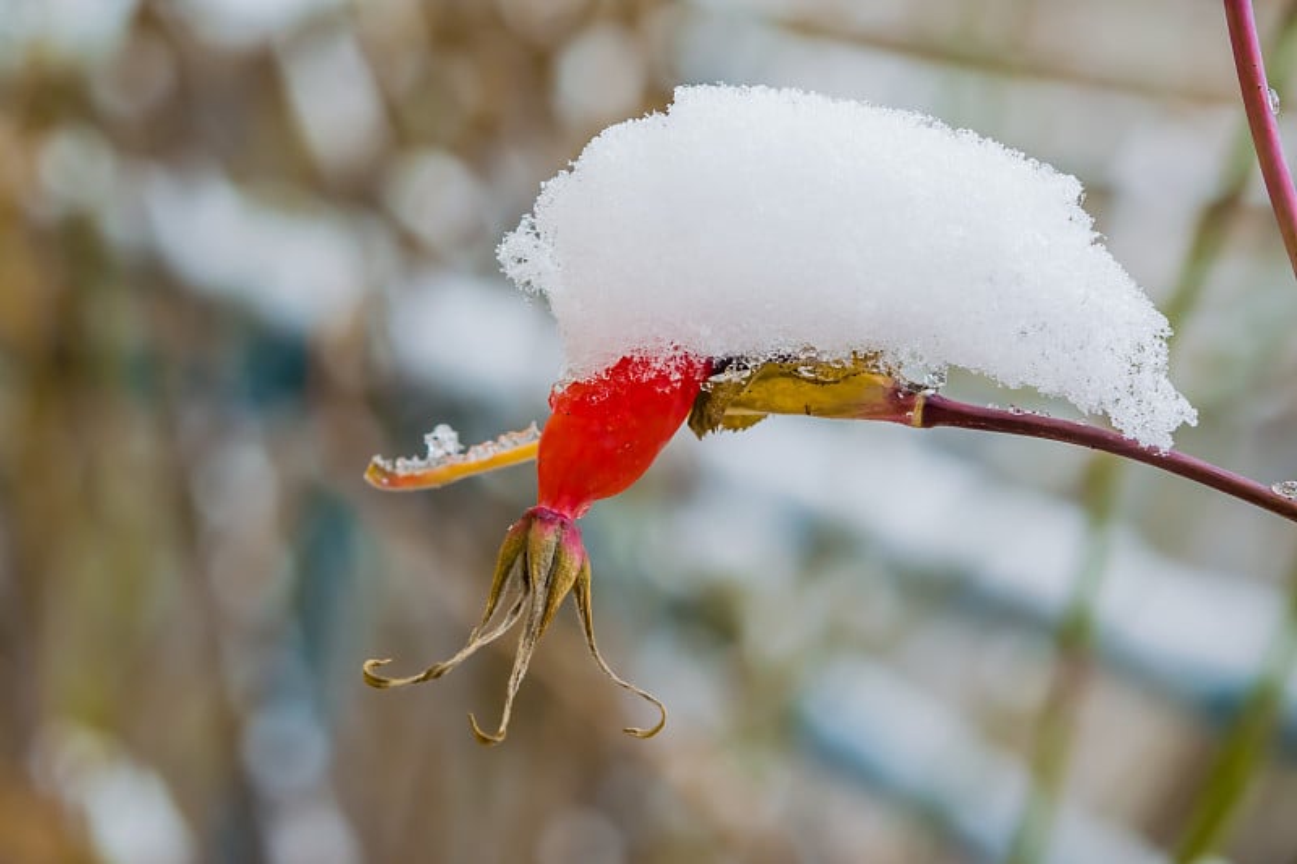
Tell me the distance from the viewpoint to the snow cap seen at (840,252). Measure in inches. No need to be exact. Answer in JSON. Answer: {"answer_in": 6}
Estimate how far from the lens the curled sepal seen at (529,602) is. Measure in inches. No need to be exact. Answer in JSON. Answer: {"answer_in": 6}
